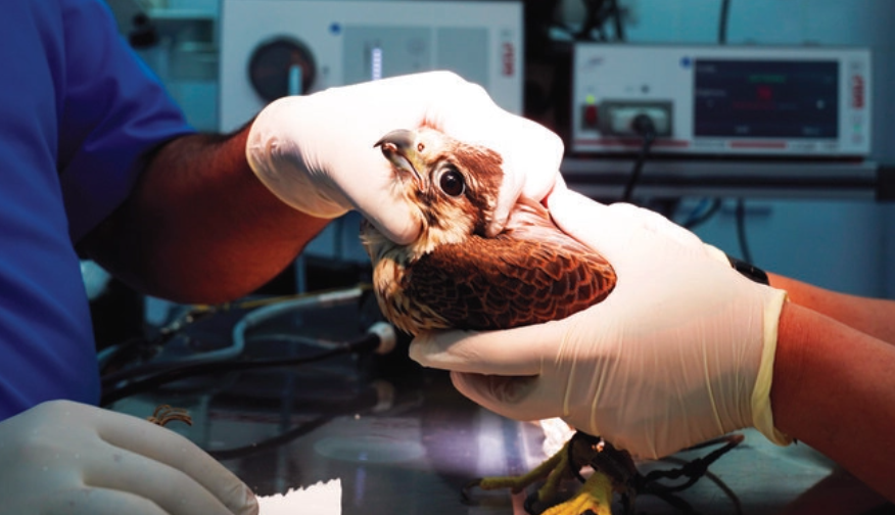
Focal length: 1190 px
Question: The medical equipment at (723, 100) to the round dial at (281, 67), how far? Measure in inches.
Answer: 17.3 inches

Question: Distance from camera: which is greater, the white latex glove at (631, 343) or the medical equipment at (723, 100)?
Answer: The medical equipment

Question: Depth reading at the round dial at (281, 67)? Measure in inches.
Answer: 46.6 inches

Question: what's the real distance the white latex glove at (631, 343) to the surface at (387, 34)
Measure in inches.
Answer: 25.7 inches

